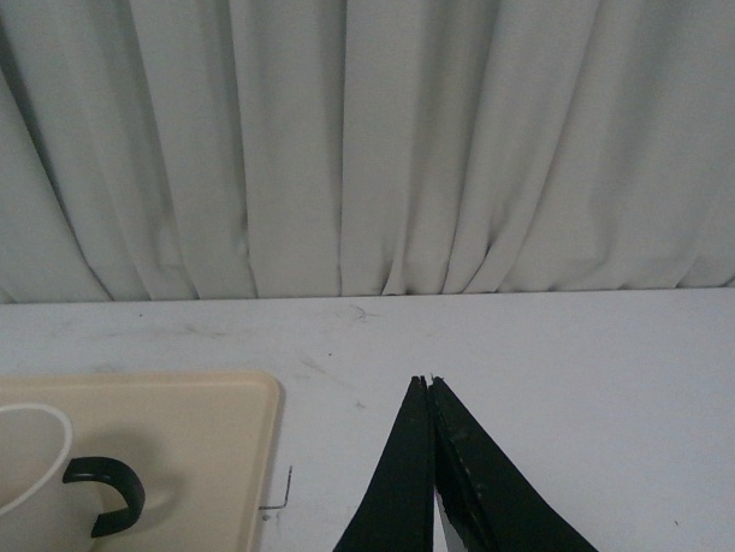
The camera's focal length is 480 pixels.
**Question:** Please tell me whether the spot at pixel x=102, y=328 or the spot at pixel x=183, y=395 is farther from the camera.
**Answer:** The spot at pixel x=102, y=328.

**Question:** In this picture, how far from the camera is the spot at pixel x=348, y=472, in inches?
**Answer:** 14.8 inches.

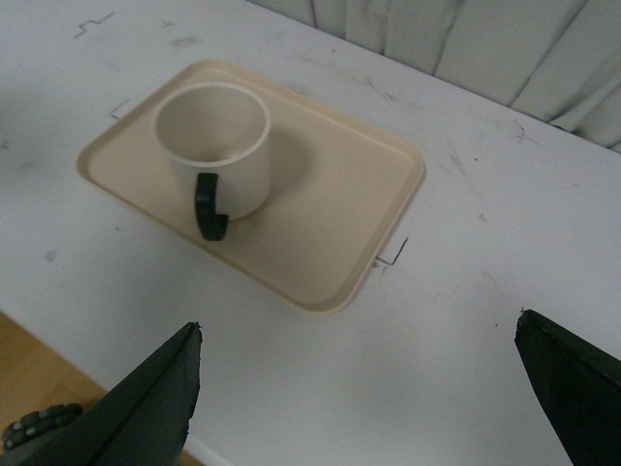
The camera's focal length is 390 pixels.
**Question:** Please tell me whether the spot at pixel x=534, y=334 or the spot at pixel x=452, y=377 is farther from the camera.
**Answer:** The spot at pixel x=452, y=377.

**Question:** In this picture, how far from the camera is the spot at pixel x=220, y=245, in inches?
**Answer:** 13.8 inches.

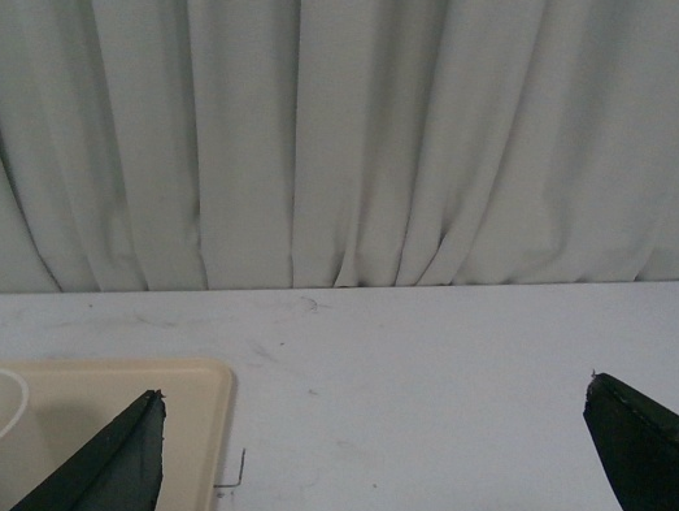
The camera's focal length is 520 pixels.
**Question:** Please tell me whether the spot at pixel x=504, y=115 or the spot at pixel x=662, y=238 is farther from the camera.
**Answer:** The spot at pixel x=662, y=238.

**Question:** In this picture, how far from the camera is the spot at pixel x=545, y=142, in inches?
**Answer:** 20.8 inches.

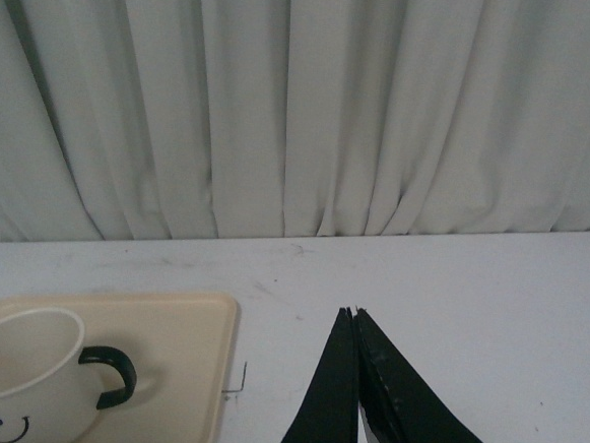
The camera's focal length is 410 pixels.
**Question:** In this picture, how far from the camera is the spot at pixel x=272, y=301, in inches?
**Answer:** 19.8 inches.

